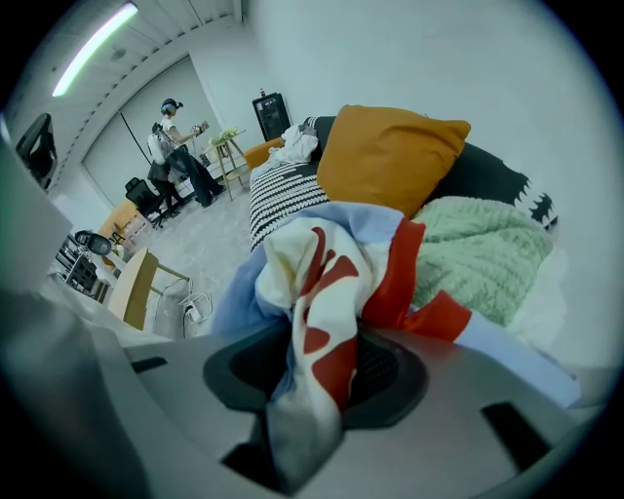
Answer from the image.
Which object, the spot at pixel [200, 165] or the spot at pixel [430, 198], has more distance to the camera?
The spot at pixel [200, 165]

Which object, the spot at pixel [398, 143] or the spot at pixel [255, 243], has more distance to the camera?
The spot at pixel [255, 243]

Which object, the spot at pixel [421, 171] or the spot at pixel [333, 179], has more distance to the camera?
The spot at pixel [333, 179]

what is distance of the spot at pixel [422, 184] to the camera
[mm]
219mm

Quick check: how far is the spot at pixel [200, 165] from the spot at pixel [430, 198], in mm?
2381mm

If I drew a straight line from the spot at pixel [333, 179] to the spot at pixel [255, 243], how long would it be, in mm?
358mm

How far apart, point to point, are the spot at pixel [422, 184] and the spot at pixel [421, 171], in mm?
26mm

